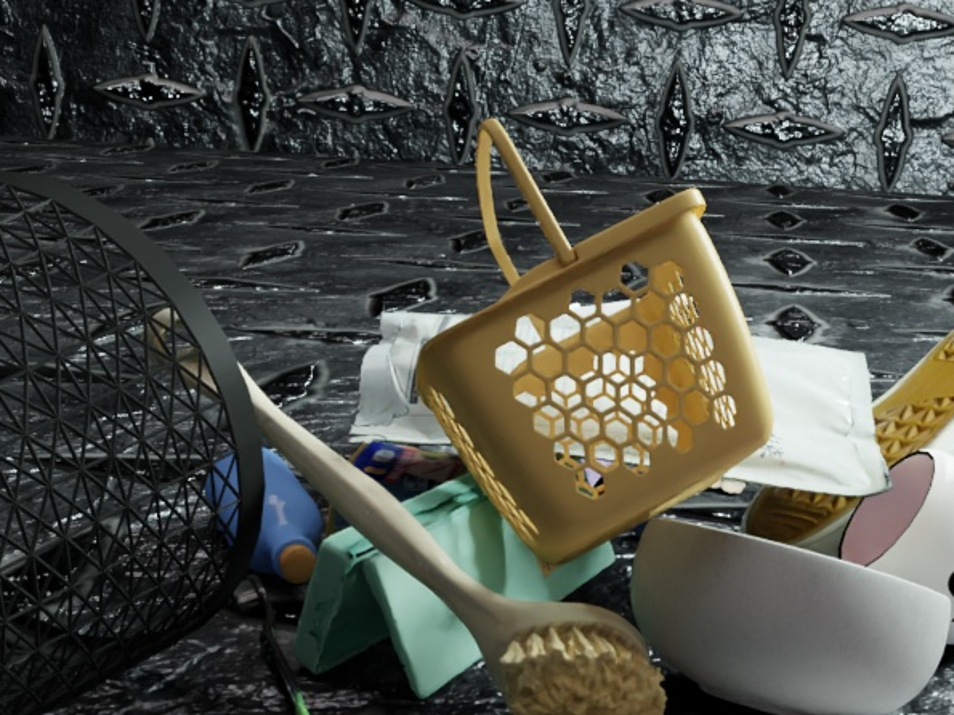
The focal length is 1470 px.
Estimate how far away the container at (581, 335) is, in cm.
63.3
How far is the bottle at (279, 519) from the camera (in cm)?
76.6
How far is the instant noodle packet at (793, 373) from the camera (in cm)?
77.6
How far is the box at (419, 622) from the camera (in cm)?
70.4
